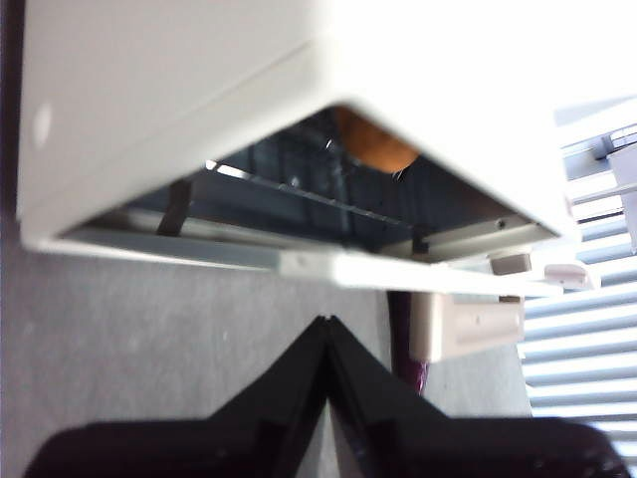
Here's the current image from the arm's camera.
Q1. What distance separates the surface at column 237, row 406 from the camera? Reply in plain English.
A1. From the lens, the surface at column 237, row 406 is about 8.3cm away.

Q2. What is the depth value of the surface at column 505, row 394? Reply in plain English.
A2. In camera coordinates, the surface at column 505, row 394 has a depth of 75.6cm.

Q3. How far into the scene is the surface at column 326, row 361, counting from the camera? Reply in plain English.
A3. The surface at column 326, row 361 appears at a camera distance of 11.0cm.

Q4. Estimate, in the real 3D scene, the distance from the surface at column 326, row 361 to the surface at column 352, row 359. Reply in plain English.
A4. Between the surface at column 326, row 361 and the surface at column 352, row 359, the distance is 1.2cm.

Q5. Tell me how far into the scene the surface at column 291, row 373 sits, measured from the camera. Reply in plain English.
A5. The z-distance from the camera to the surface at column 291, row 373 is 9.5cm.

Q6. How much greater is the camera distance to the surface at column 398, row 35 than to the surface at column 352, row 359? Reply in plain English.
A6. The surface at column 398, row 35 sits deeper in the scene than the surface at column 352, row 359, by 3.2cm.

